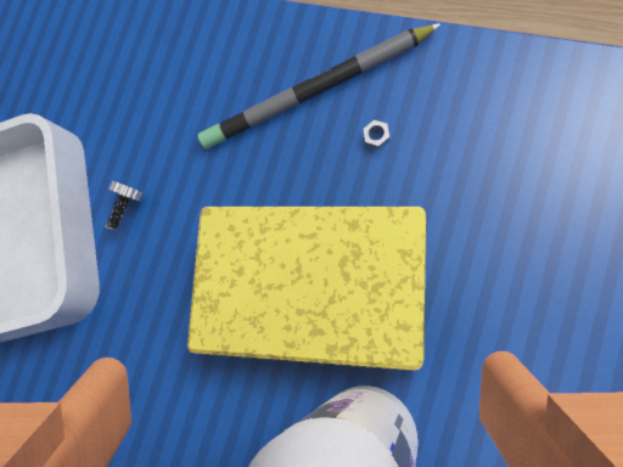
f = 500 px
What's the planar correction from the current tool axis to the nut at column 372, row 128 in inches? Right by 1 inch; up by 3 inches.
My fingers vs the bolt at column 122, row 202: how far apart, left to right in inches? Left by 4 inches.
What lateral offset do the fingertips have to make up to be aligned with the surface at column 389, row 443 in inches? Right by 1 inch.
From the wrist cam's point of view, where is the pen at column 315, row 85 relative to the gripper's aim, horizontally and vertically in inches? Right by 0 inches; up by 4 inches.
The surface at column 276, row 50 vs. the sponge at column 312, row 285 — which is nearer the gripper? The sponge at column 312, row 285.
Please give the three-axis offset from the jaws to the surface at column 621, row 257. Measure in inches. Right by 6 inches; up by 0 inches; forward by 4 inches.
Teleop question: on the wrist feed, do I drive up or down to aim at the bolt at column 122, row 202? Up.
